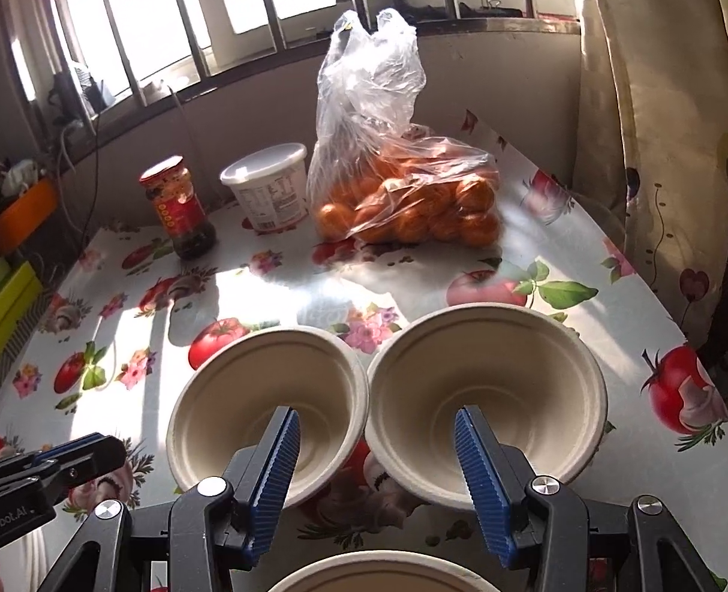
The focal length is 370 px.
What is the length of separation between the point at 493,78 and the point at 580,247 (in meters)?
0.370

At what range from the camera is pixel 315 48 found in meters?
0.495

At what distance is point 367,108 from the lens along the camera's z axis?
25.8 centimetres

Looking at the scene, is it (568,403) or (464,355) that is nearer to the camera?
(568,403)

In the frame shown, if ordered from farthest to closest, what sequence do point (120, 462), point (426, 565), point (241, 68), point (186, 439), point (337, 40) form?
point (241, 68) → point (337, 40) → point (186, 439) → point (120, 462) → point (426, 565)

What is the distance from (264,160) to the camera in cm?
44.6

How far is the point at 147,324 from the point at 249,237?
181 millimetres

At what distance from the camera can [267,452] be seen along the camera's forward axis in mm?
91

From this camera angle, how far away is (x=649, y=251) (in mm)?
353

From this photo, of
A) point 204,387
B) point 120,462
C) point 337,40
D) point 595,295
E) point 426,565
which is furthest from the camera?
point 337,40

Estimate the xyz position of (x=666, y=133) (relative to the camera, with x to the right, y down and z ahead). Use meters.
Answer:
(0.337, -0.192, 0.282)

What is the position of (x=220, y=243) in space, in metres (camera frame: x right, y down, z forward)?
(-0.203, -0.077, 0.494)

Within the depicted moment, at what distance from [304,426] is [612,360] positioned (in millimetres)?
228

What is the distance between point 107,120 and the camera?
0.536 meters

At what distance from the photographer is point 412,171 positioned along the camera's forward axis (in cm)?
37.1

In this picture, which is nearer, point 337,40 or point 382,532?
point 382,532

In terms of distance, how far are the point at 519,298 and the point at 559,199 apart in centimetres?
13.8

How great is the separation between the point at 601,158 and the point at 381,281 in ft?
1.538

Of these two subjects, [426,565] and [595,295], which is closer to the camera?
[426,565]

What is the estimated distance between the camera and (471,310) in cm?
22.6

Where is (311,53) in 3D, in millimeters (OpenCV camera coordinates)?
(-86, -393, 499)

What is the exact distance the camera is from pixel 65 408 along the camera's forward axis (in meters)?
0.311

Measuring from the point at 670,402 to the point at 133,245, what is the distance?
2.570ft
